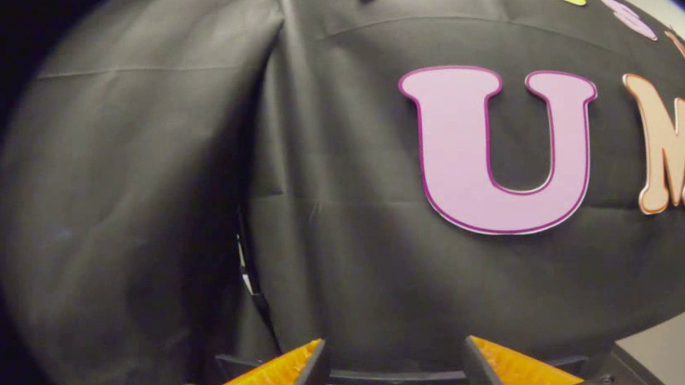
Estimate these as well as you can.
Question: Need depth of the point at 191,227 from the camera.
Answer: 13.8 in, roughly.

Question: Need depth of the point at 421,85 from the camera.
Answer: 15.1 in, roughly.

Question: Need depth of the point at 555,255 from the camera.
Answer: 12.8 in, roughly.

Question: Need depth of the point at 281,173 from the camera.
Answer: 16.6 in, roughly.

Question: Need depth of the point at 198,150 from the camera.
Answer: 13.8 in, roughly.

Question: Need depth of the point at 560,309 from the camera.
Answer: 12.4 in, roughly.

